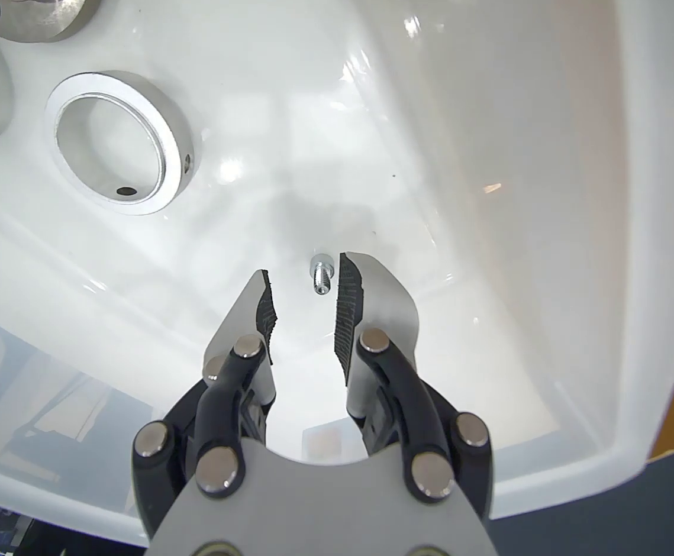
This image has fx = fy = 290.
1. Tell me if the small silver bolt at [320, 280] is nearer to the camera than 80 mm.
nope
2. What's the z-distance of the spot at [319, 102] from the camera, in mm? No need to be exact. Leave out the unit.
100
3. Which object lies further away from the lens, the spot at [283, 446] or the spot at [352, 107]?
spot at [283, 446]
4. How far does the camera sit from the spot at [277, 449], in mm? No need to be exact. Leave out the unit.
293
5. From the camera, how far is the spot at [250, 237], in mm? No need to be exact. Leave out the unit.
134
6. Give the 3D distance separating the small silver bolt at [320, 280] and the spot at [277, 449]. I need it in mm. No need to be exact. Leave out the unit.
243
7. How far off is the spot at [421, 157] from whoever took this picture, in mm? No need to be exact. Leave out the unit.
113
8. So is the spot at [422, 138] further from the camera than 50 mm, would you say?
yep
